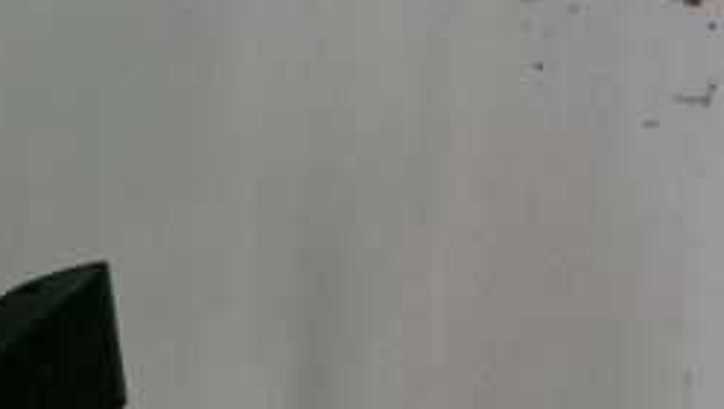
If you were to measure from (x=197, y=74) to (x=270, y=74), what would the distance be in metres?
0.022

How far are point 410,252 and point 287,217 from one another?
0.040 m

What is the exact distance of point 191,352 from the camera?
0.638ft

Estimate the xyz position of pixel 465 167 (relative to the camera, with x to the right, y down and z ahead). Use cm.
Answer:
(3.3, -1.1, 20.2)

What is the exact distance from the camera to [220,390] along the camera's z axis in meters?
0.195

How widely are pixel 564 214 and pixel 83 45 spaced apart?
15.9cm

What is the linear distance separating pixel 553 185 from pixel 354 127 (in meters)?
0.066

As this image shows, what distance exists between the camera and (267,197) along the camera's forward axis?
0.198 meters

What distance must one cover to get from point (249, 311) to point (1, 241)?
0.255 ft

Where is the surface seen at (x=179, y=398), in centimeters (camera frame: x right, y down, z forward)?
(-5.7, 6.1, 19.4)

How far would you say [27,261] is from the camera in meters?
0.193

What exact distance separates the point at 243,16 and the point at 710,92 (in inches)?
5.99

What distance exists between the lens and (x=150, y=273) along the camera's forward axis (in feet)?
0.639

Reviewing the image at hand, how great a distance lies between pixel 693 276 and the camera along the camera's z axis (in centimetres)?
20.6

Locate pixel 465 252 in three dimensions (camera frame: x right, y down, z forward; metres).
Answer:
(0.033, 0.016, 0.201)

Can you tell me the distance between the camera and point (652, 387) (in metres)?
0.204

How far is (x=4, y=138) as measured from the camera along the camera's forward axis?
0.193m

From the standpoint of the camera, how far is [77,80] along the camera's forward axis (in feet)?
0.641
